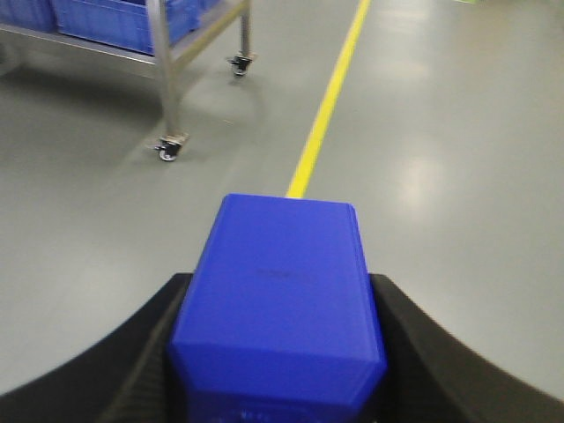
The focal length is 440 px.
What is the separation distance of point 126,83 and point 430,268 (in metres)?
1.598

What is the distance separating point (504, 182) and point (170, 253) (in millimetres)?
1331

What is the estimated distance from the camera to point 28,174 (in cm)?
159.6

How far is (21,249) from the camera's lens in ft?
4.447

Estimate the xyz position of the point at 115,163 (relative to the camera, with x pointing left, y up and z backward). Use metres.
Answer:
(0.633, 0.129, -1.675)

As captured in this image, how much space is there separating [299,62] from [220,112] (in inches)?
25.88

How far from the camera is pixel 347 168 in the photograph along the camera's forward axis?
1.760 metres

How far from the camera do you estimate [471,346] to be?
1232mm

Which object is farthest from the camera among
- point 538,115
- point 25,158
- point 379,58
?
point 379,58

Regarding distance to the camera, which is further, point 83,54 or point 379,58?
point 379,58

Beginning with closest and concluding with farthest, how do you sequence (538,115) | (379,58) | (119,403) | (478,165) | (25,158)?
1. (119,403)
2. (25,158)
3. (478,165)
4. (538,115)
5. (379,58)

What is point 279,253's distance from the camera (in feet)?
0.414

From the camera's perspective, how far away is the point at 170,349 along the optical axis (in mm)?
90

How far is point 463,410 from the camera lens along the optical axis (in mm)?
67

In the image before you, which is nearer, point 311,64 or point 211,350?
point 211,350

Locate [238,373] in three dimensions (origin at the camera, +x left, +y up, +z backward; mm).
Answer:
(9, -36, -90)

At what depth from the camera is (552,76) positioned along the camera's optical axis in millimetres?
2513

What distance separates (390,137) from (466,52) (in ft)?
3.694

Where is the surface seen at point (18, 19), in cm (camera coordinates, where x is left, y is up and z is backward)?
(92.9, 62.9, -155.5)

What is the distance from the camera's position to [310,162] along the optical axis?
1.768 m

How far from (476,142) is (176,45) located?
1341 millimetres

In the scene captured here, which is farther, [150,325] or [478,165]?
[478,165]

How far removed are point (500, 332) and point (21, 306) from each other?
135.9 cm
